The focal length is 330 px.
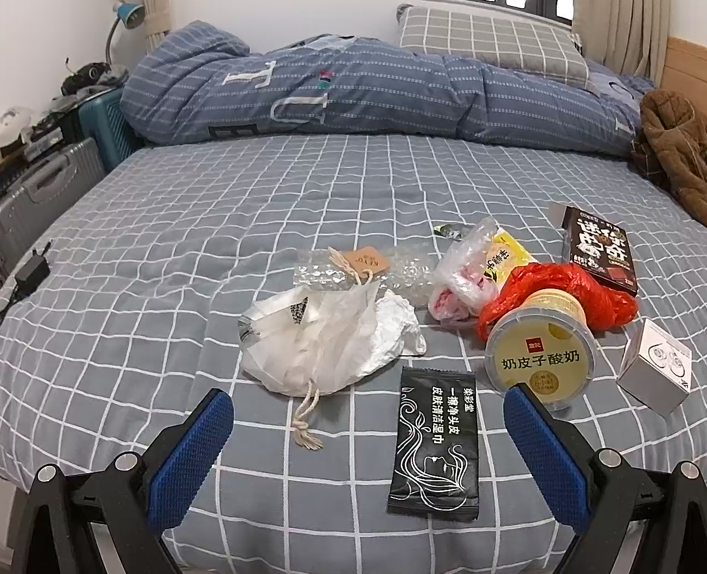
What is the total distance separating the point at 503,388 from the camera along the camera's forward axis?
23.6 cm

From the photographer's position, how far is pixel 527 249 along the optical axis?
0.385 m

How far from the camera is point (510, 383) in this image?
22.9 centimetres

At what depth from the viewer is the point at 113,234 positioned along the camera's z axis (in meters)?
0.468

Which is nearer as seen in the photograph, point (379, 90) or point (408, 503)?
point (408, 503)

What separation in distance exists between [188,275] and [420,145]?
1.965ft

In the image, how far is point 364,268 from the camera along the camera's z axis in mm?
307

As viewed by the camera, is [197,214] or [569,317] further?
[197,214]

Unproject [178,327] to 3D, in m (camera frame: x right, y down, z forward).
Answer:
(-0.175, 0.038, 0.298)

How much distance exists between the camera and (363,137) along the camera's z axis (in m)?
0.775

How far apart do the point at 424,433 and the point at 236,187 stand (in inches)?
20.96

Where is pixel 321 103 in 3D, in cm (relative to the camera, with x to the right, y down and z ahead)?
(-8.3, -45.5, 73.9)

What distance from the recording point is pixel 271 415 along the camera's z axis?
9.02 inches

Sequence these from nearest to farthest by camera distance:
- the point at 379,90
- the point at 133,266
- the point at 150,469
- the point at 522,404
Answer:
the point at 150,469, the point at 522,404, the point at 133,266, the point at 379,90

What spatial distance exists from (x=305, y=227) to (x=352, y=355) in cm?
23.3

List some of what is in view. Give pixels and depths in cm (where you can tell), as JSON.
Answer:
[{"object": "clear bag", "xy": [460, 276]}, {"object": "yellow packet", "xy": [507, 257], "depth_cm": 35.0}]

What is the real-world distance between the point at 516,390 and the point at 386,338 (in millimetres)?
170

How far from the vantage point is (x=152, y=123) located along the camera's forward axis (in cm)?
80.0
